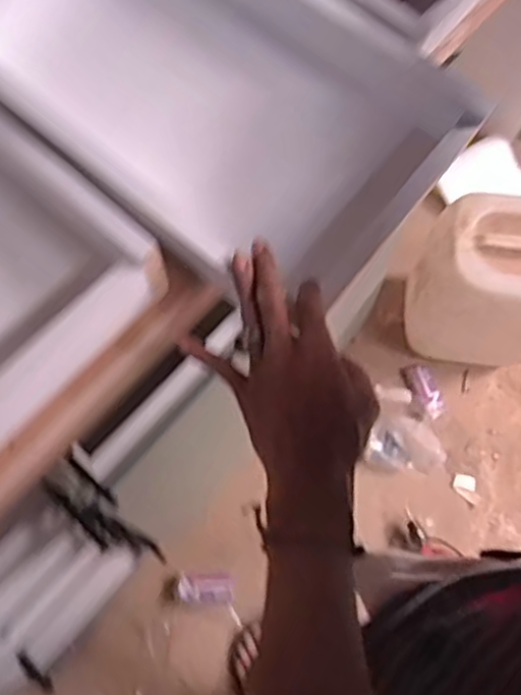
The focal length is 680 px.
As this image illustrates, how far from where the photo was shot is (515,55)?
1.648 m

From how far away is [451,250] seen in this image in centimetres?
121.1

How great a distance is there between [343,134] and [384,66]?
95 mm

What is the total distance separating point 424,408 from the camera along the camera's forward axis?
1.513 m

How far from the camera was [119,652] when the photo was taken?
1.362 m

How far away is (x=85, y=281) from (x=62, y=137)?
127 mm

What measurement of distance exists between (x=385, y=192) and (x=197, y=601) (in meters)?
1.007

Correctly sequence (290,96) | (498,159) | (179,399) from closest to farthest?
(290,96) < (179,399) < (498,159)

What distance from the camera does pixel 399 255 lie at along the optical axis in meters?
1.714

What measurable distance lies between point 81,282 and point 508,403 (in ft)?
3.958

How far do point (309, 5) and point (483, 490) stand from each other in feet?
3.793

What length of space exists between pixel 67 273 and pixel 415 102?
0.352m

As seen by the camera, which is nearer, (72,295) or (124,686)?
(72,295)

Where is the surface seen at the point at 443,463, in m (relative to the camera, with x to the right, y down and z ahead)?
(0.376, 0.233, 1.488)

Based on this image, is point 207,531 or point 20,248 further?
point 207,531

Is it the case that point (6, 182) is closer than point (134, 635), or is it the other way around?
point (6, 182)

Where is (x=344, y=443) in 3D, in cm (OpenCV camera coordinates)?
(5.3, 6.0, 45.9)

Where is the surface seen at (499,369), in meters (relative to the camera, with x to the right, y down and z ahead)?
(0.522, 0.041, 1.556)

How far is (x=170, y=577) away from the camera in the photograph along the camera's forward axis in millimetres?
1405

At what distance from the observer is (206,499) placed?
4.753 ft

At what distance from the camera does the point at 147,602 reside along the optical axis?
1.388 metres

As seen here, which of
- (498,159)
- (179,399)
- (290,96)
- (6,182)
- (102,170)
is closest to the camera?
(102,170)

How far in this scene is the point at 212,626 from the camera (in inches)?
54.82
